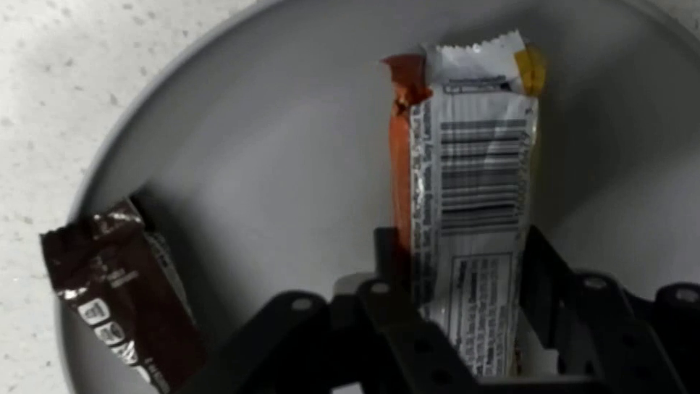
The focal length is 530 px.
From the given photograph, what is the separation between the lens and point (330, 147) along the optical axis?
0.592 ft

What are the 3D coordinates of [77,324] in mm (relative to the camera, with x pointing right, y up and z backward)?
(-93, -44, -183)

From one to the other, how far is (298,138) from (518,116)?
0.073 m

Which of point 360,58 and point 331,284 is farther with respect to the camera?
point 331,284

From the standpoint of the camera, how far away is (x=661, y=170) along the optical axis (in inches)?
7.57

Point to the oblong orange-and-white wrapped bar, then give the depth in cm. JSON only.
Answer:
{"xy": [478, 166], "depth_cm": 14.5}

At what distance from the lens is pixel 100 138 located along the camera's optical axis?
175 mm

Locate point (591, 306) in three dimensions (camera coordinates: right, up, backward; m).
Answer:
(0.051, -0.023, -0.111)

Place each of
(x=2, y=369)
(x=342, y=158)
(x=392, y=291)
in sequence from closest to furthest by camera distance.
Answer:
(x=392, y=291) < (x=342, y=158) < (x=2, y=369)

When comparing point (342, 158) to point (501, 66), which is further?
point (342, 158)

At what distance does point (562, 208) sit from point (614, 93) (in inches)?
1.76

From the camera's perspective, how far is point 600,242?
0.667 ft

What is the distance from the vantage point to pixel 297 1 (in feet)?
0.509

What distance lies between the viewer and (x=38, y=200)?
0.594ft

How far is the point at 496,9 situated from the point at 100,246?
0.144 m

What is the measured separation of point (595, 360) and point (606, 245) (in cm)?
12.4

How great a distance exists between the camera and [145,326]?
6.72 inches

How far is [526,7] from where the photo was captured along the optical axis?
0.541 feet
